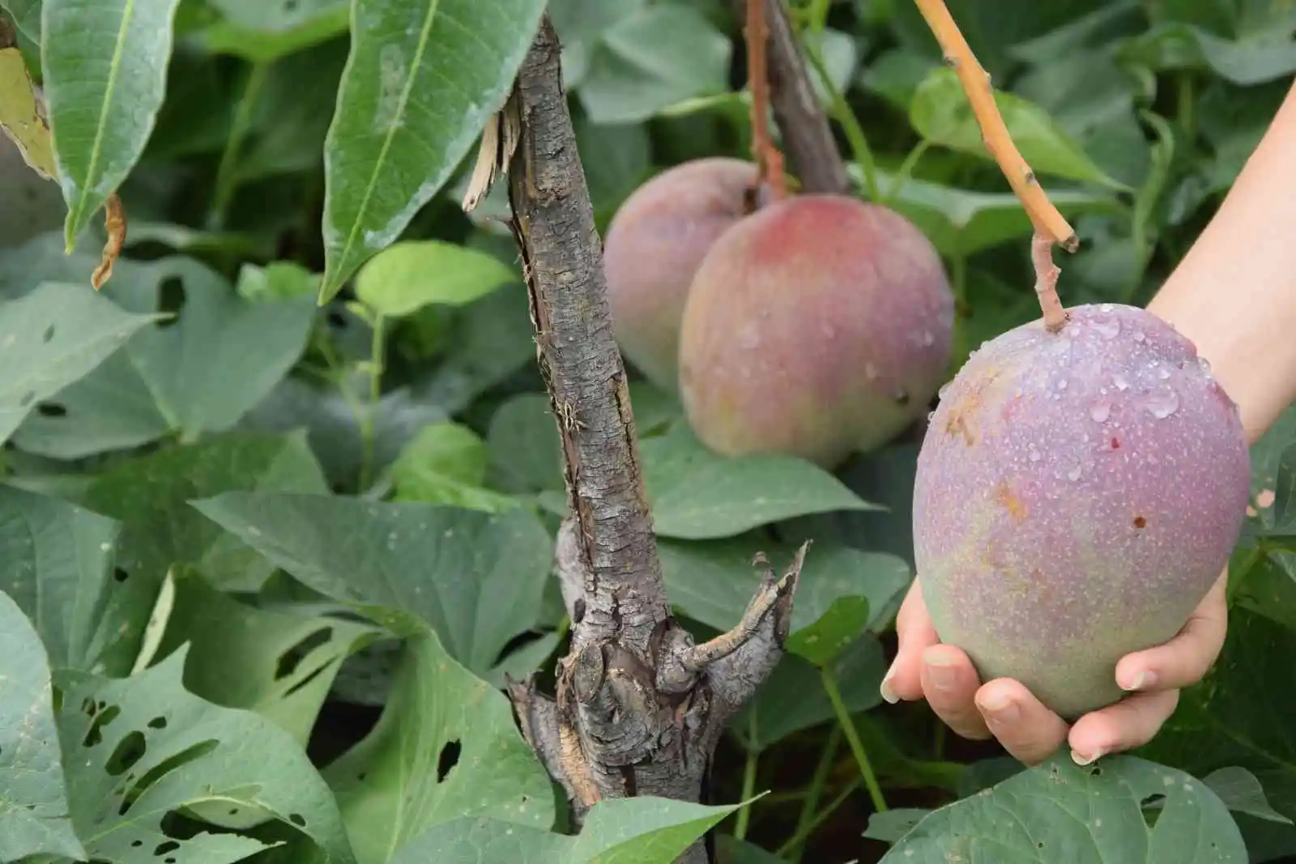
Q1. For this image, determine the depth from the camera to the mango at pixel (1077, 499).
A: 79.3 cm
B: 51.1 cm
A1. B

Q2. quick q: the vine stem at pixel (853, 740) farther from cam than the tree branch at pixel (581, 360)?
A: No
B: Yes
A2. B

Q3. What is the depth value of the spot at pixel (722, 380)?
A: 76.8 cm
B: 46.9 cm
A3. A

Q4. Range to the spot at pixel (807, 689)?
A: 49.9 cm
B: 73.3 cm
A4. B

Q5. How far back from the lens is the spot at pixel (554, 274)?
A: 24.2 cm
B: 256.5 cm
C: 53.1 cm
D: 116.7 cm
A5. C

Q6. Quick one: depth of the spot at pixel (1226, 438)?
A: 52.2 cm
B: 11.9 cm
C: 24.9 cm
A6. A

